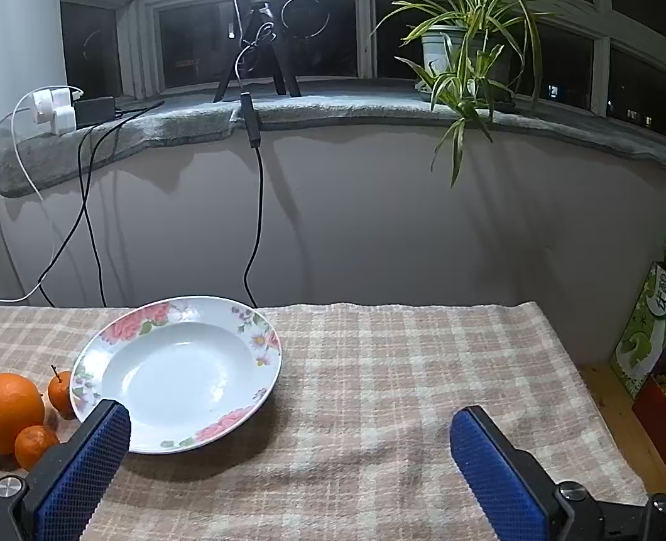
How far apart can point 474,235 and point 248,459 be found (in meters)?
0.427

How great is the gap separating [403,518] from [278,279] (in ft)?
1.331

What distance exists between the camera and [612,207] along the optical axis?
498 millimetres

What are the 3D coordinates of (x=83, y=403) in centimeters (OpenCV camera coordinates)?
(-18.7, 9.9, 23.6)

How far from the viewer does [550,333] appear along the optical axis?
354mm

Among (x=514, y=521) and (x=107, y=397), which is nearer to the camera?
(x=514, y=521)

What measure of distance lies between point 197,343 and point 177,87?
1103 millimetres

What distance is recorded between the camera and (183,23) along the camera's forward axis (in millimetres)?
996

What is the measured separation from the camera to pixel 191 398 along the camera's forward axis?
280mm

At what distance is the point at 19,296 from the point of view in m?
0.550

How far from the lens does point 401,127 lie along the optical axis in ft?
1.486

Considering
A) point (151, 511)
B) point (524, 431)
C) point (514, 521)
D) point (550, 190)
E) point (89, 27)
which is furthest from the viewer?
point (89, 27)

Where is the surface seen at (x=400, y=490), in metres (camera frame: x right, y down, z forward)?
(0.047, 0.140, 0.220)

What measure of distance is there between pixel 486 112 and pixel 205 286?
0.468 metres

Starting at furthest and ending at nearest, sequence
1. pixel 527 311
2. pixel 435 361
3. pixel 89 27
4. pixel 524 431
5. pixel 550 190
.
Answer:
1. pixel 89 27
2. pixel 550 190
3. pixel 527 311
4. pixel 435 361
5. pixel 524 431

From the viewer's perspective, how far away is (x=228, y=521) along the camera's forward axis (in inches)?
7.77

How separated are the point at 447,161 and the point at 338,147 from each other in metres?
0.141

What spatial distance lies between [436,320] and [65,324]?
0.407 metres

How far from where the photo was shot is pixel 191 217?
0.508 meters

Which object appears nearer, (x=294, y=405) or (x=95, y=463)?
(x=95, y=463)

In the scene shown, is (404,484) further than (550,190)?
No

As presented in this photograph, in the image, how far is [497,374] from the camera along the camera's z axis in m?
0.316

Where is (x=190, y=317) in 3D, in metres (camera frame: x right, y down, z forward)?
(-0.134, 0.044, 0.345)
